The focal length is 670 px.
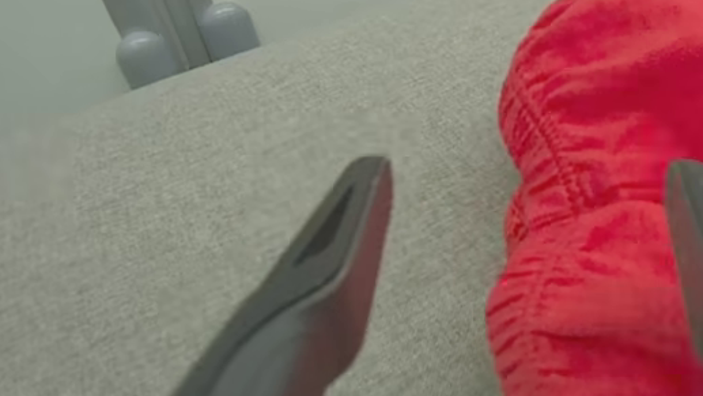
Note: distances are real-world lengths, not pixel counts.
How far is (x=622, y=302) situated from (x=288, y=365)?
0.184ft

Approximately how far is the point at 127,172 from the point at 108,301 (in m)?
0.06

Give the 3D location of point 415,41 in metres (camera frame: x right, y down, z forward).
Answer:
(0.026, -0.065, 0.273)

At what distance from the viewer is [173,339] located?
7.25 inches

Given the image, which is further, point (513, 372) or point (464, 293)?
point (464, 293)

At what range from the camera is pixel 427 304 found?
0.567 feet

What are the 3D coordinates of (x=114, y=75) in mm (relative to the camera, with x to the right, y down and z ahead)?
(-188, -101, 587)

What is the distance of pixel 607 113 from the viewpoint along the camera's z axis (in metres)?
0.14

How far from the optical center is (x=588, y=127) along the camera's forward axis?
0.14 m

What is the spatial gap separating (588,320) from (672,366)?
0.01 m

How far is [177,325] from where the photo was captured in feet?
0.61

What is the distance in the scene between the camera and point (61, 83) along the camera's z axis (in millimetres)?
573

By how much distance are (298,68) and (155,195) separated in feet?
0.27

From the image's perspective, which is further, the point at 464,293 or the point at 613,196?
the point at 464,293

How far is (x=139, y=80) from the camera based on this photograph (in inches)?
22.95

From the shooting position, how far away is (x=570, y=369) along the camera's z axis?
0.10 meters

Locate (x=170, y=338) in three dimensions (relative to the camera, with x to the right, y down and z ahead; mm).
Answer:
(-44, 35, 184)

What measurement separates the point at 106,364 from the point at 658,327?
138mm

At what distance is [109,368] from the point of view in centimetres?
18.2

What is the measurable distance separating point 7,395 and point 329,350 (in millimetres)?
130
